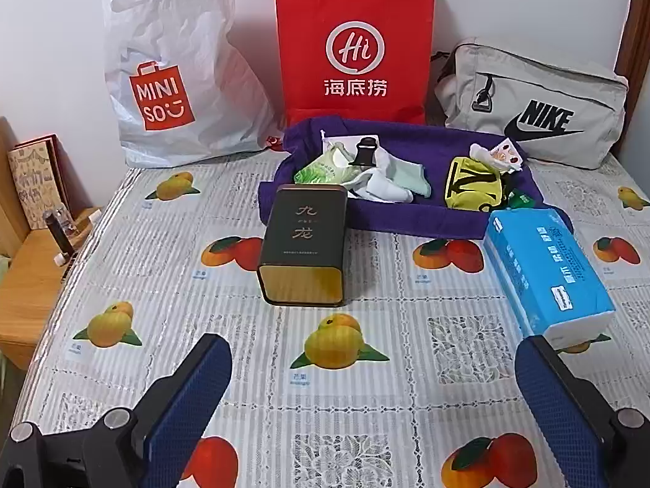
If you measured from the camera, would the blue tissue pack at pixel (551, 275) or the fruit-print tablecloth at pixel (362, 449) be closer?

the fruit-print tablecloth

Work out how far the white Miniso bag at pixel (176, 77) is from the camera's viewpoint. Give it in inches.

16.4 in

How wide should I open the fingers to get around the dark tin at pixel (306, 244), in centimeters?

7.9 cm

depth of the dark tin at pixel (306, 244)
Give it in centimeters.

35.0 cm

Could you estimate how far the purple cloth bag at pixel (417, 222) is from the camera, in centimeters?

44.5 cm

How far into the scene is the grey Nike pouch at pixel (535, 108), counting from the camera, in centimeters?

55.4 cm

